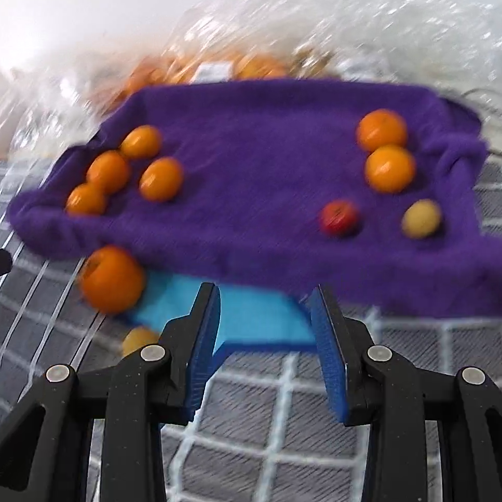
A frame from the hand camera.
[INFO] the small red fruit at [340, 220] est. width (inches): 1.0
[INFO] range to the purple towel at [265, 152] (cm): 27.6
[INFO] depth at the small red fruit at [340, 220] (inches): 7.6
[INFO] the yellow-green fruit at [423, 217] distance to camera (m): 0.180
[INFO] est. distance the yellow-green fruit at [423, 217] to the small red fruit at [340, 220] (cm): 5.3
